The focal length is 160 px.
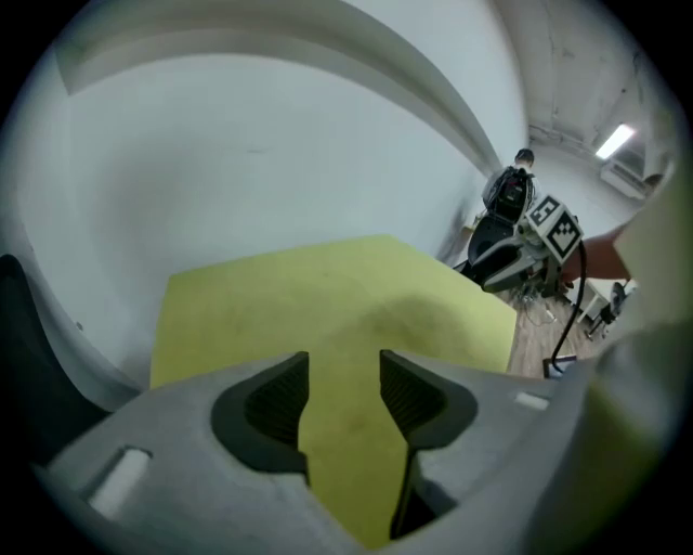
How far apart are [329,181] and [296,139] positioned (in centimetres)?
18.0

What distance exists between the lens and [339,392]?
18.8cm

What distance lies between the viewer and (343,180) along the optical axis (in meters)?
0.556

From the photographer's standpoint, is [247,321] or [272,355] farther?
[247,321]

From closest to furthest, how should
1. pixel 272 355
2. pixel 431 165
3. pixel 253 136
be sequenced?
pixel 272 355 → pixel 253 136 → pixel 431 165

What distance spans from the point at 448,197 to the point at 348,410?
4.445 ft

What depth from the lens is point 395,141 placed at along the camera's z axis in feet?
1.865

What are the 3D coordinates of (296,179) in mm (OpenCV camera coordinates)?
(-158, -304, 465)

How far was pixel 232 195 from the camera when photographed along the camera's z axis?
15.10 inches

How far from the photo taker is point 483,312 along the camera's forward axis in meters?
0.348

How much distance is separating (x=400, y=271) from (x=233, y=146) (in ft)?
1.908

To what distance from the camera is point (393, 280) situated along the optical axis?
42.3cm

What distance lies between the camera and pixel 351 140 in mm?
481

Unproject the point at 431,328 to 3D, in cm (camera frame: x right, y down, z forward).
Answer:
(17.1, 10.8, 29.7)

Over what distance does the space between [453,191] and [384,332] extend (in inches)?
49.86

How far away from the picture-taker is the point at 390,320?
0.305 meters

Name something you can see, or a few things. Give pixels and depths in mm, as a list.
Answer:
- tablecloth (313, 293): 345 mm
- plain white wall (271, 141): 363 mm

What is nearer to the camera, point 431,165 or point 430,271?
point 430,271
